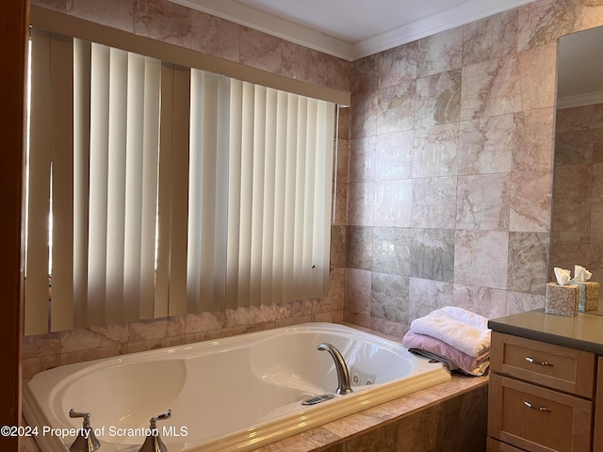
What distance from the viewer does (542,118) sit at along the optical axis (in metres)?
2.15

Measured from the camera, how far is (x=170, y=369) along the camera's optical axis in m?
2.17

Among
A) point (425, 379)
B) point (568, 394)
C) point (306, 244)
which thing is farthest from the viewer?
point (306, 244)

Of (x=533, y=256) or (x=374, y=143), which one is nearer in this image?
(x=533, y=256)

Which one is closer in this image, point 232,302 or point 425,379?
point 425,379

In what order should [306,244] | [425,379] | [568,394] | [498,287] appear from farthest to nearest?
[306,244], [498,287], [425,379], [568,394]

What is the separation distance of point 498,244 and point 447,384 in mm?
812

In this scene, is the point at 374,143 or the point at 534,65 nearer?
the point at 534,65

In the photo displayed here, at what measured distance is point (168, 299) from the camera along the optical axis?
227 centimetres

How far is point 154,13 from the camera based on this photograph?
7.34ft

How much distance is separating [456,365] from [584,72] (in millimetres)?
1508

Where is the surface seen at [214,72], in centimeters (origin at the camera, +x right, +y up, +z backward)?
(-47, 82, -232)

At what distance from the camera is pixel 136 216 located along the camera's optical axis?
214 centimetres

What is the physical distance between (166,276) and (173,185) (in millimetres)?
474

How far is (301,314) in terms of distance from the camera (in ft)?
9.68

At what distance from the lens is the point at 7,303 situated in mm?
461

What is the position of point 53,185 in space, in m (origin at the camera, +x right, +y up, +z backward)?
(-1.09, 0.18, -1.91)

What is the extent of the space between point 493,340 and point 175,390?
4.95 feet

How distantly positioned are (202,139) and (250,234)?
611 millimetres

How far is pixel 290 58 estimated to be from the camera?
9.17ft

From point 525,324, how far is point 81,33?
7.31ft

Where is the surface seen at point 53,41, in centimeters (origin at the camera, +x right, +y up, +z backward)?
(-108, 80, -189)

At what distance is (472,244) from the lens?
2438 millimetres
